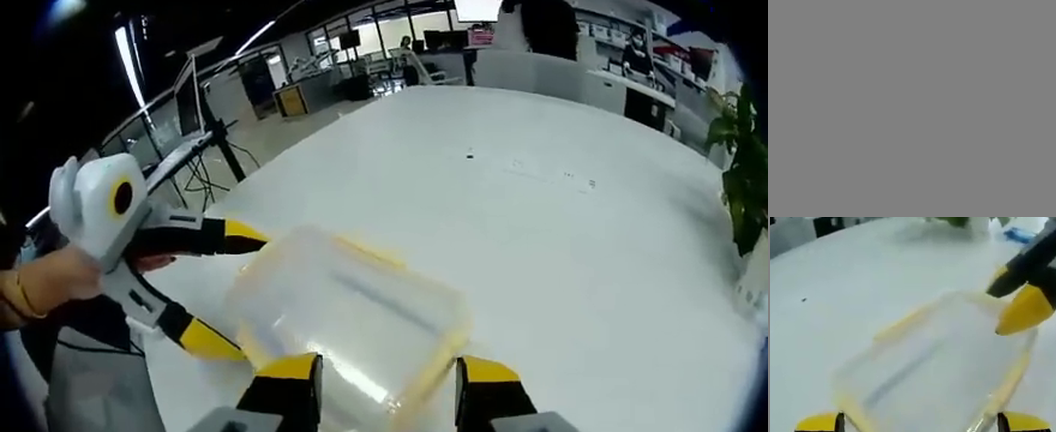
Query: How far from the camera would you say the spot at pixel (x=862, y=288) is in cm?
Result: 39.5 cm.
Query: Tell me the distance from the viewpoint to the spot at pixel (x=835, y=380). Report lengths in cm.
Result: 22.3 cm.
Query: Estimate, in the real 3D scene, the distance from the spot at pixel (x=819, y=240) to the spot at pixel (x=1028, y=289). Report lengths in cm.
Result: 97.8 cm.
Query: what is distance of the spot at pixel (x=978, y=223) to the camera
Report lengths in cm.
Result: 56.2 cm.
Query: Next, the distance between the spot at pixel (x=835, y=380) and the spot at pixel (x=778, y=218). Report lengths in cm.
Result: 270.8 cm.
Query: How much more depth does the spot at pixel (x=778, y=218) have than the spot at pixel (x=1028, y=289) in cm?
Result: 172.5 cm.
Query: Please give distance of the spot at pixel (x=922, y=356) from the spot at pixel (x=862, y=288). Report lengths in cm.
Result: 22.4 cm.
